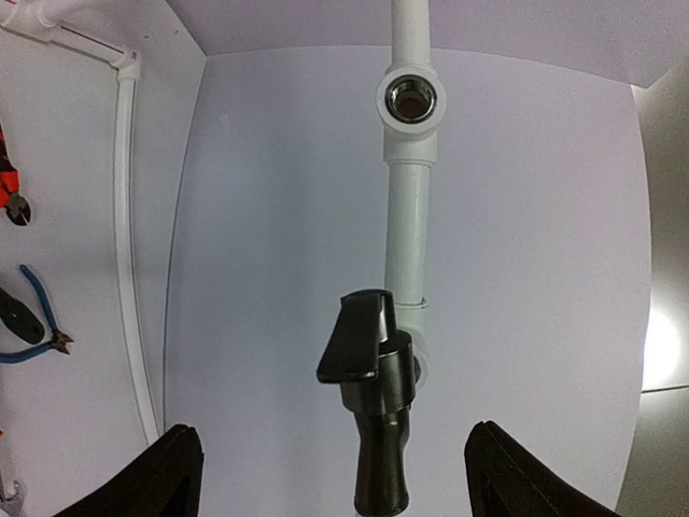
Need depth of the spot at <530, 256> from the camera. Tell me briefly.
Somewhere near 57.2 cm.
Is distance camera to the small black tap seen at <379, 420> smaller than 20 cm?
Yes.
Which is farther from the spot the photo was taken from, the spot at <517, 218> or the spot at <129, 374>? Tell me briefly.
My answer is the spot at <517, 218>.
If I'm looking through this camera, how far away is the spot at <236, 274>? Tell me briefly.
Its depth is about 62.1 cm.
Please report the distance between the lens and the spot at <96, 325>. Tell me briefly.
42.3 cm from the camera.
If you measured from the camera, would the spot at <128, 264> or the spot at <523, 56> be closer? Tell me briefly.
Looks like the spot at <128, 264>.
